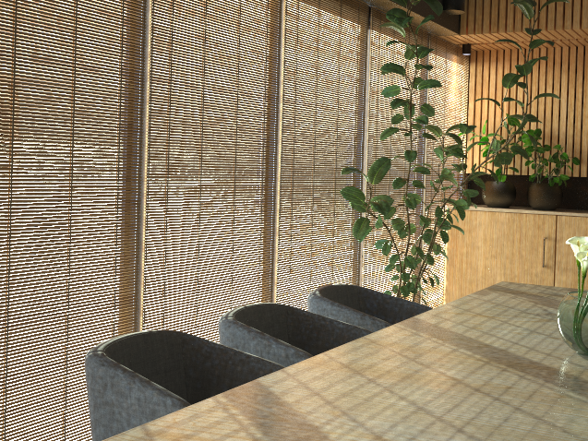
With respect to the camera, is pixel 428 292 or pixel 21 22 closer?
pixel 21 22

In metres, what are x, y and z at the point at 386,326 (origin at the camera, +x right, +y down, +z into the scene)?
(0.49, 0.56, 4.42)

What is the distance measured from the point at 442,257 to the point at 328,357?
6.02 meters

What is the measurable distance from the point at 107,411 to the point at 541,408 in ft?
5.08

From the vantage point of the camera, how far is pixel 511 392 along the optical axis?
108 inches

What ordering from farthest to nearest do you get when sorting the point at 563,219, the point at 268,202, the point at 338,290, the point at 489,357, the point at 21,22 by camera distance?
the point at 563,219 → the point at 268,202 → the point at 338,290 → the point at 21,22 → the point at 489,357

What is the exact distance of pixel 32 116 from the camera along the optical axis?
3.81 meters

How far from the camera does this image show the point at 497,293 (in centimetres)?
495

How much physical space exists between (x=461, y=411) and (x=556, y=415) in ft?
0.94

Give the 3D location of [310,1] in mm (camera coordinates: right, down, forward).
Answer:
(125, -1644, 6065)

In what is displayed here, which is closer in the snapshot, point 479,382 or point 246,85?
point 479,382

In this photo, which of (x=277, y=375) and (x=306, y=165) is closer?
(x=277, y=375)

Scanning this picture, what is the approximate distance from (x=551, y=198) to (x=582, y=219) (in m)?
0.43

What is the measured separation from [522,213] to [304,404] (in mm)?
6586

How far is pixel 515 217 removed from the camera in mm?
8680

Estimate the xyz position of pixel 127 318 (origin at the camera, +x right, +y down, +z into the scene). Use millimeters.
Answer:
(-905, 534, 4496)

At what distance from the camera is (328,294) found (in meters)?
4.89

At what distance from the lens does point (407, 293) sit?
282 inches

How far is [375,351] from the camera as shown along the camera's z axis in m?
3.29

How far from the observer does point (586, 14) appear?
304 inches

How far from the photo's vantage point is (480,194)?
9.67m

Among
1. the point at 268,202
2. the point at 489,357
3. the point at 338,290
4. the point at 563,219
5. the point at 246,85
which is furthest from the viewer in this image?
the point at 563,219

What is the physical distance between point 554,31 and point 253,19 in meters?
3.86
